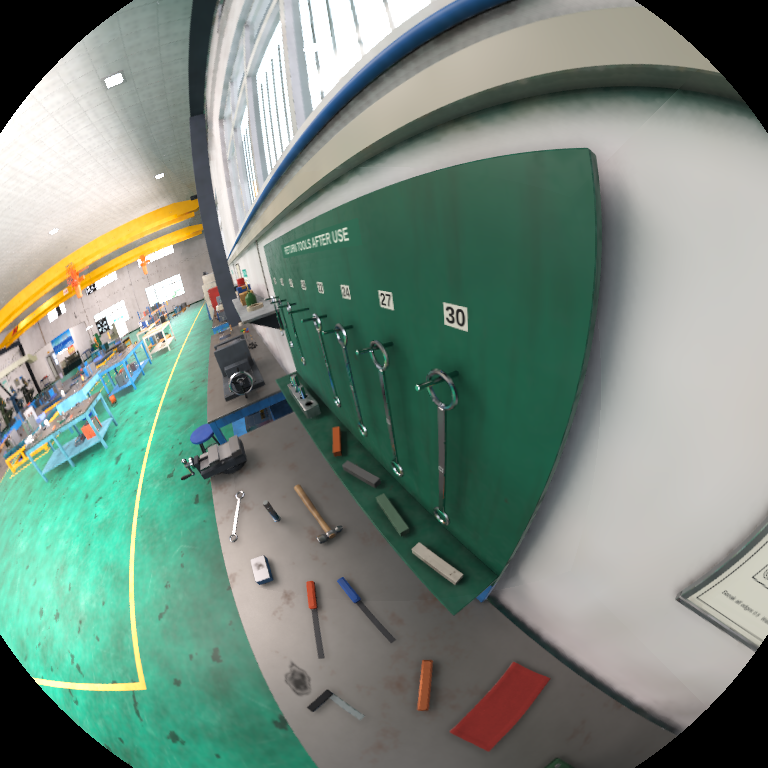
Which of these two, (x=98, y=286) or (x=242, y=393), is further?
(x=98, y=286)

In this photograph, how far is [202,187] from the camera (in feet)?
9.67

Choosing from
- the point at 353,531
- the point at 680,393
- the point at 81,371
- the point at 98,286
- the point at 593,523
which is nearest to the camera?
the point at 680,393

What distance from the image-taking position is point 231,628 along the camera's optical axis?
105.3 centimetres

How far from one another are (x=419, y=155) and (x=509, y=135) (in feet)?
0.49

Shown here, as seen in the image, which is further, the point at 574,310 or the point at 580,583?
the point at 580,583

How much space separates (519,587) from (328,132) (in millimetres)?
1159

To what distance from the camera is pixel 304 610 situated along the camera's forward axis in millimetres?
632

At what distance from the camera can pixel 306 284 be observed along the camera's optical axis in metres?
0.77

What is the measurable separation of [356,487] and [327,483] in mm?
410

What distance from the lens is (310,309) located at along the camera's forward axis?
82.3 centimetres

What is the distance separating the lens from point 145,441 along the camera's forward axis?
2909 millimetres

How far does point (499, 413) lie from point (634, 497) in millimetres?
217

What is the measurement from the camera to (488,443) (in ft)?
1.19

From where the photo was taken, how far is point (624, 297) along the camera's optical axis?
17.8 centimetres

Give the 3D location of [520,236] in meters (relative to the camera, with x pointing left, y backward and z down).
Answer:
(-0.124, -0.205, -0.134)

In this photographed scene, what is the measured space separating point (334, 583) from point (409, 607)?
252mm

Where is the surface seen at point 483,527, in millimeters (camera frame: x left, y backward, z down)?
(-188, -450, 271)

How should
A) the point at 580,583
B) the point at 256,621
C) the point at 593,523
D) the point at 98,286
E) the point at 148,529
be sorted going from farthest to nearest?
the point at 98,286, the point at 148,529, the point at 256,621, the point at 580,583, the point at 593,523

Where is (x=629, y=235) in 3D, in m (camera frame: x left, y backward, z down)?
(-0.215, -0.148, -0.130)

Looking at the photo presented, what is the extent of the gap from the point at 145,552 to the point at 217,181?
532.5 cm

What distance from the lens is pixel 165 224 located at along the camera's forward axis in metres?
8.09
